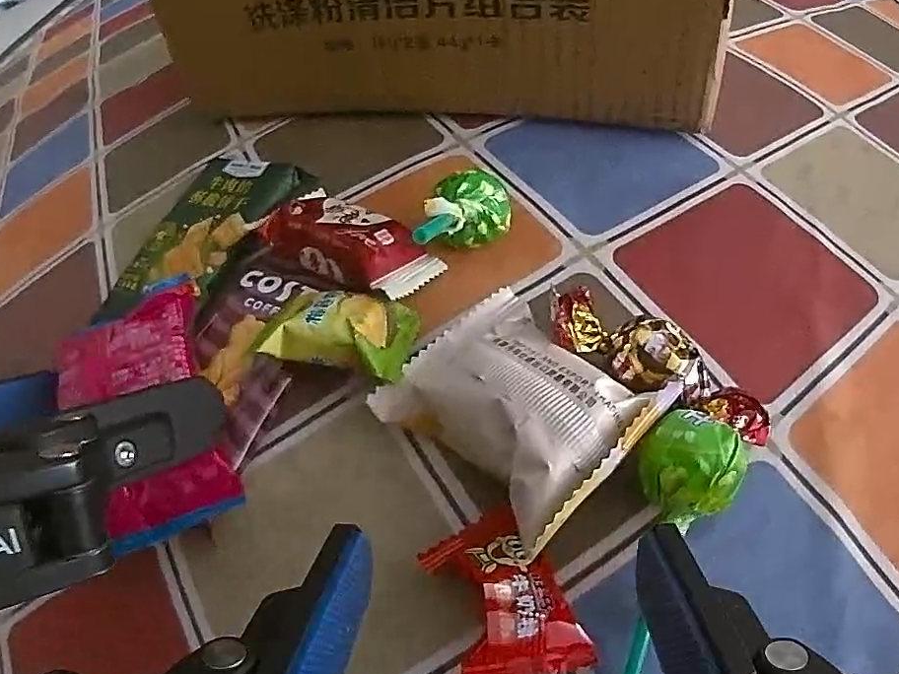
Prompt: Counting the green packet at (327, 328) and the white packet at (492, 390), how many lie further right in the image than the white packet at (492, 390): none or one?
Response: None.

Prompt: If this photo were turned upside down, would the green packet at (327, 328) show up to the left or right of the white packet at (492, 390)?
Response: Right.

